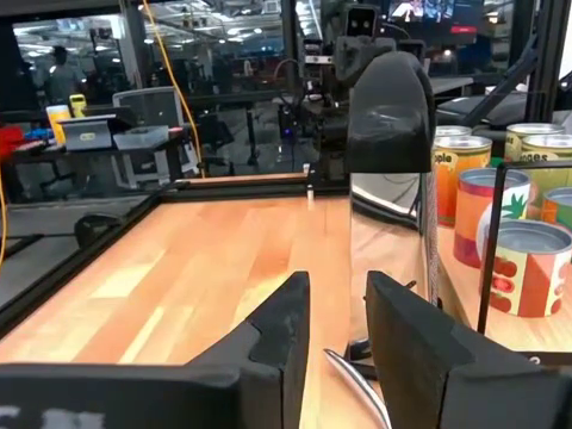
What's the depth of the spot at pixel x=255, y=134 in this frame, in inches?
About 143 in.

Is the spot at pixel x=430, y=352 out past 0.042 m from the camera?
yes

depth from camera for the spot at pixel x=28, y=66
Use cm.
343 cm, roughly.

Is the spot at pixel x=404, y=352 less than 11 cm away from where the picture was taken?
yes

